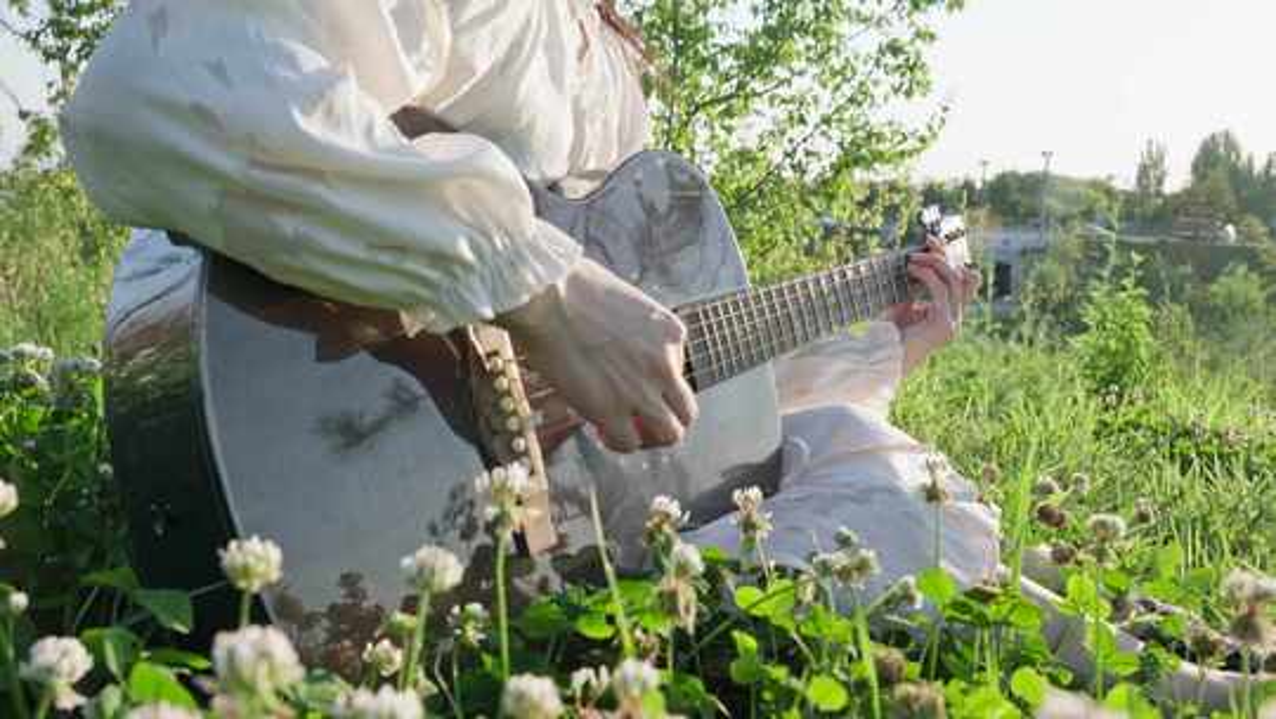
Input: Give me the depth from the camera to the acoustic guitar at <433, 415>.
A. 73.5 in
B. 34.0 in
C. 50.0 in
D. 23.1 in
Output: A
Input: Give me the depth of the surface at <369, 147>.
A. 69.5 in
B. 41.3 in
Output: A
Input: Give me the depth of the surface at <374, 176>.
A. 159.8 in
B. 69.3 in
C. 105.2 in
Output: B
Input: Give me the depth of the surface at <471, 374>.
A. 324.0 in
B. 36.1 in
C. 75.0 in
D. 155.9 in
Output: C
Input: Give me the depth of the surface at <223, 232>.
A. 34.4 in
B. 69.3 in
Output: B
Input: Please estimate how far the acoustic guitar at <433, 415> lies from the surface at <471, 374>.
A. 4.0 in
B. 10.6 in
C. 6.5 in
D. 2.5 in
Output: D
